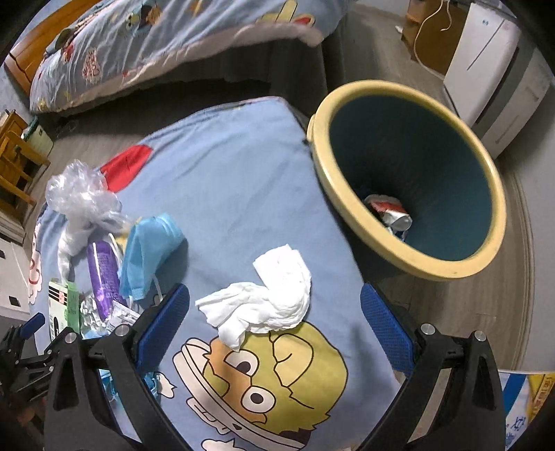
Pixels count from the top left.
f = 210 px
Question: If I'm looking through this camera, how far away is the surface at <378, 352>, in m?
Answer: 0.139 meters.

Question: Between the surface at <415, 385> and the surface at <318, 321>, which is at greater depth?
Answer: The surface at <318, 321>.

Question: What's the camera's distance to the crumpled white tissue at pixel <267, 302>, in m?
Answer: 0.147 meters.

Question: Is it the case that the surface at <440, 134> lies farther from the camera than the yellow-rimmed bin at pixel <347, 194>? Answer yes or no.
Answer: Yes.

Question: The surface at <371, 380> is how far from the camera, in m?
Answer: 0.130 meters.

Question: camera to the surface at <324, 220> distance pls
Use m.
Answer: 0.180 meters.

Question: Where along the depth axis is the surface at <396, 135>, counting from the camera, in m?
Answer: 0.276 meters.

